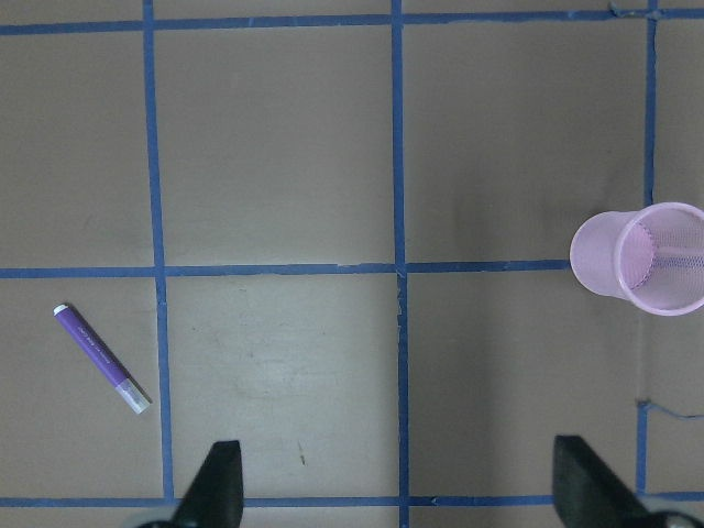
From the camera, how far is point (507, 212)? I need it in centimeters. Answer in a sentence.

Point (507, 212) appears at a camera distance of 49.9 centimeters.

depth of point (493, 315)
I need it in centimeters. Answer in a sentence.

The distance from the camera to point (493, 315) is 50.6 centimeters.

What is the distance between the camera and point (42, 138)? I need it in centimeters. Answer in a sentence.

Point (42, 138) is at a depth of 50.0 centimeters.

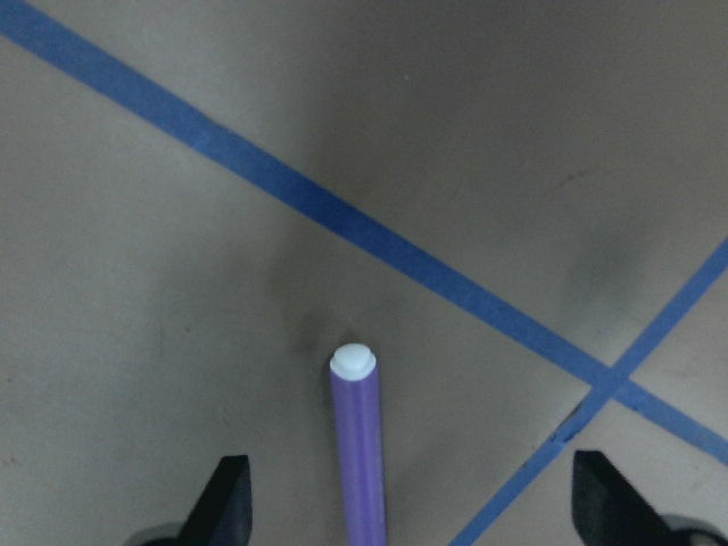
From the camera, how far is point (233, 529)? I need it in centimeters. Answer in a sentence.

Point (233, 529) appears at a camera distance of 12.7 centimeters.

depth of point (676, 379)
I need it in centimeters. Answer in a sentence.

The distance from the camera to point (676, 379) is 20.8 centimeters.

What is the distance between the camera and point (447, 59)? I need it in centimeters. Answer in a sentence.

Point (447, 59) is at a depth of 14.5 centimeters.

